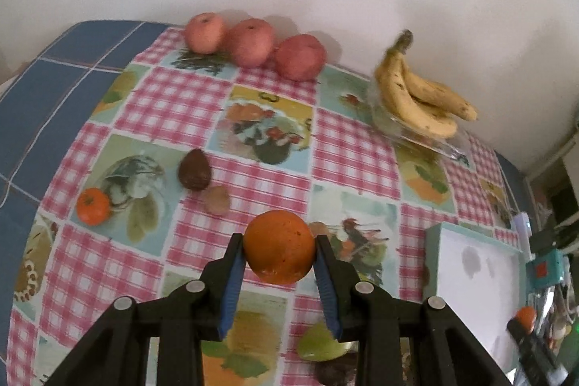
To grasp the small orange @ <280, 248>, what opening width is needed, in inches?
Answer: 1.2 inches
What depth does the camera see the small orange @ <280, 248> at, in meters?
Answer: 0.101 meters
